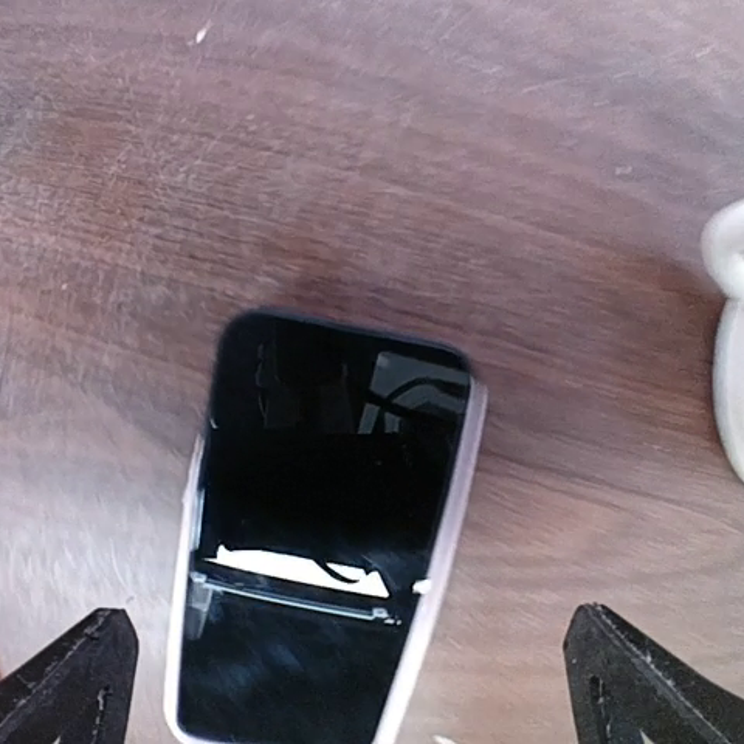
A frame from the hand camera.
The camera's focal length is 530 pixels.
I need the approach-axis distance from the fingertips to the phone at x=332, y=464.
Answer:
approx. 6.8 cm
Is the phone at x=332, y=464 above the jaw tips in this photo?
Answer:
yes
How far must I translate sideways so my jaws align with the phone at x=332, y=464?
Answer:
left by 0.5 cm
